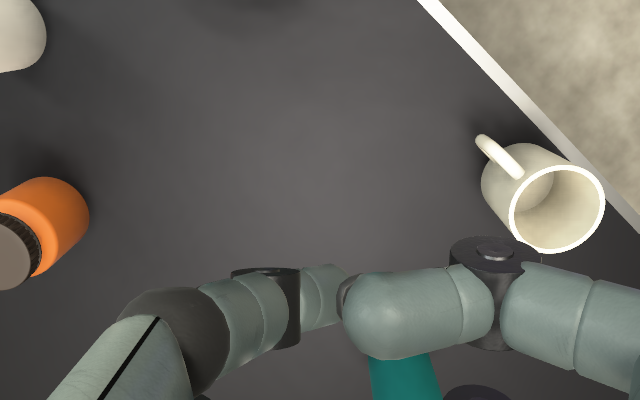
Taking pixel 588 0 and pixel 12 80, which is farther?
pixel 588 0

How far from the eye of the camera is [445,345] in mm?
87

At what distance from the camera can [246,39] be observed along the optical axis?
43.3cm

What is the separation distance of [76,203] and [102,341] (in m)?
0.443

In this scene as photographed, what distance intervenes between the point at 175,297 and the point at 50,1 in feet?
1.449

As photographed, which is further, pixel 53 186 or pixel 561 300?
pixel 53 186

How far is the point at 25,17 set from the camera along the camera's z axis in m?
0.399

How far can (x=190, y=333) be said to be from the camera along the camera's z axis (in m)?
0.076

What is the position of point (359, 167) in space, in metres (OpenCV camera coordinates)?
(0.038, -0.031, 0.473)

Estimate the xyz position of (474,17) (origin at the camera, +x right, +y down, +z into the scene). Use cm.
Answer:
(38.1, -45.0, 122.4)

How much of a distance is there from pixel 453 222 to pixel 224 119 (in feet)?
0.798

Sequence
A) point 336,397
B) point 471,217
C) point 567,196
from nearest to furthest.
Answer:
point 567,196, point 471,217, point 336,397

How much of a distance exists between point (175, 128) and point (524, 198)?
1.107 feet

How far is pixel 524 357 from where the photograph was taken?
54.7cm

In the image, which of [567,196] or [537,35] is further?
[537,35]

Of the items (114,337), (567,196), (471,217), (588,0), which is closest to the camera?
(114,337)

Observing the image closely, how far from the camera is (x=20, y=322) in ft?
1.748

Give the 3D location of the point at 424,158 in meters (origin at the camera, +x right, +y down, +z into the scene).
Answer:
(0.099, -0.039, 0.470)

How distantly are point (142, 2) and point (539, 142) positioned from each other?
1.237 feet

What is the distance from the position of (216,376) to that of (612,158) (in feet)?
4.954

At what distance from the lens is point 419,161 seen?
47.1cm

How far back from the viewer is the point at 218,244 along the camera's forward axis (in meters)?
0.501

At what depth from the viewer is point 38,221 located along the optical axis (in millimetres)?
414
